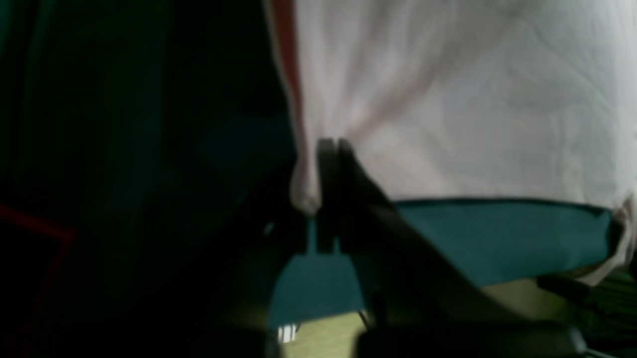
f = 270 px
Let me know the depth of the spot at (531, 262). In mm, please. 225 mm
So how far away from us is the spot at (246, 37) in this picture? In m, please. 0.118 m
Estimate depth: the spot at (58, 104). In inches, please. 3.6 in
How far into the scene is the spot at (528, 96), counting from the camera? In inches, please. 8.3 in
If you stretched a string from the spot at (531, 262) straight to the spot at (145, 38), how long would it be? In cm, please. 29.8 cm
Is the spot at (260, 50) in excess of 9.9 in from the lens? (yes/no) no
